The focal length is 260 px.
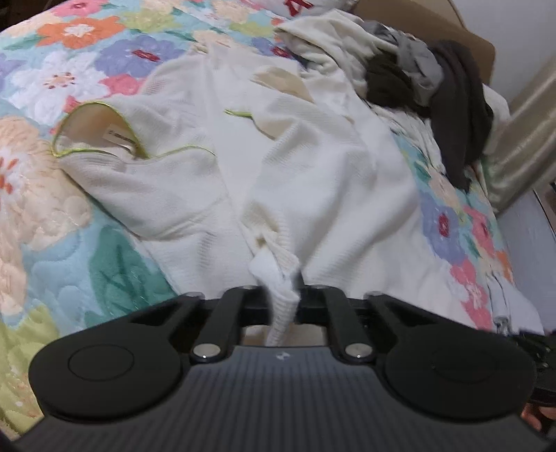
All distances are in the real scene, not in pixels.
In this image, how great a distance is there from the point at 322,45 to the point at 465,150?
45.8 cm

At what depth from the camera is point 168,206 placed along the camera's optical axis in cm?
17.1

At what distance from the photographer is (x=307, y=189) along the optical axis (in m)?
0.202

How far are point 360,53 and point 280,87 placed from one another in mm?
396

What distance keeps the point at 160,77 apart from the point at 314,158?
21.2cm

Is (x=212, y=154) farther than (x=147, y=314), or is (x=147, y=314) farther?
(x=212, y=154)

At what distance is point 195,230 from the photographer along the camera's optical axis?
0.572 ft

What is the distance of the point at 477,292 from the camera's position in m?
0.344

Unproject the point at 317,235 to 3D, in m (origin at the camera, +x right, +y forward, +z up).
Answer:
(0.025, 0.183, -0.013)

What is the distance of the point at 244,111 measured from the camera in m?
0.280

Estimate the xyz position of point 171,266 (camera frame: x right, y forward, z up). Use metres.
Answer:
(-0.070, 0.153, -0.031)

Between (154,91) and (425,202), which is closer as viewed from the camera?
(154,91)

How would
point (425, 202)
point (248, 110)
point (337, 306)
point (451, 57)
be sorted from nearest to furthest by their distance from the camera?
point (337, 306) → point (248, 110) → point (425, 202) → point (451, 57)

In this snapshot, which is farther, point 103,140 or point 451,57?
point 451,57

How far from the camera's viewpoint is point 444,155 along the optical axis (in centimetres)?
55.8

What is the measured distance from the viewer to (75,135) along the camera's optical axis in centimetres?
16.1

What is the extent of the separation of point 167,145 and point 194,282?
0.434ft

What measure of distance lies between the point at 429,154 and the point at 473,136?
6.67 inches

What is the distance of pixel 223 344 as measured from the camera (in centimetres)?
6.3

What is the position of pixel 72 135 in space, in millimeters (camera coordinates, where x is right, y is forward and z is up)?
(-177, 160, 69)

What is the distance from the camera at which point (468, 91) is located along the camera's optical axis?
0.494 meters

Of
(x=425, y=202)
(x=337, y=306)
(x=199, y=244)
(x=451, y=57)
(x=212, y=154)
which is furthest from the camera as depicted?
(x=451, y=57)
